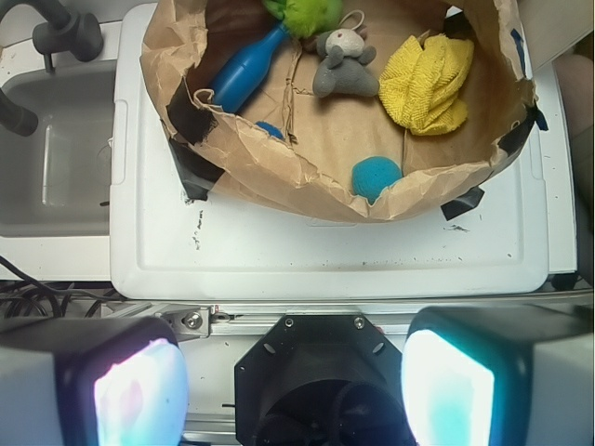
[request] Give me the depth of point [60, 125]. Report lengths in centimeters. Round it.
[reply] about 31 cm
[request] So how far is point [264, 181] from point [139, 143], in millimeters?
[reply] about 179 mm
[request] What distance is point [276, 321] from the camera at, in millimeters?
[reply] about 272 mm
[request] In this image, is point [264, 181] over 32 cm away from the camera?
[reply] no
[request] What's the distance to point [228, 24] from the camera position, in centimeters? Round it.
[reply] about 29 cm
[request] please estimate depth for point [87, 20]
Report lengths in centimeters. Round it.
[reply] about 28 cm
